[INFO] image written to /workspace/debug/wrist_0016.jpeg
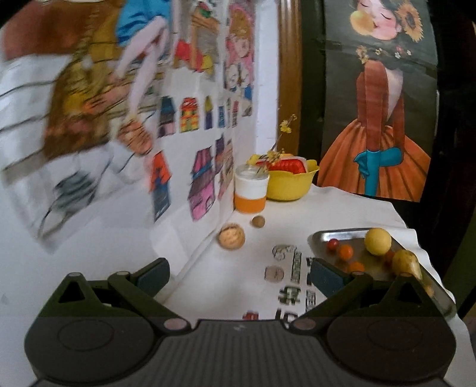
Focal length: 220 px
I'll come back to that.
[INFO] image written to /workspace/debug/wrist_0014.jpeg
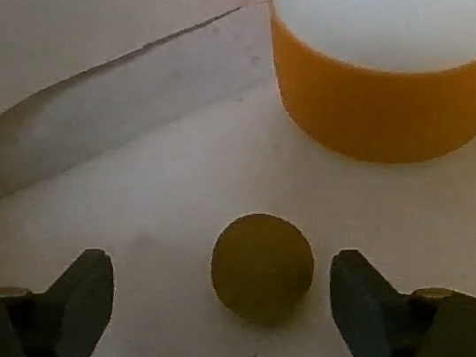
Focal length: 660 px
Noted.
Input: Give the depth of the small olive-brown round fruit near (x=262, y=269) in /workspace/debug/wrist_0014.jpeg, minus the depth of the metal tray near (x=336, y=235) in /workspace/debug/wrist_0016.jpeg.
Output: -28.4 cm
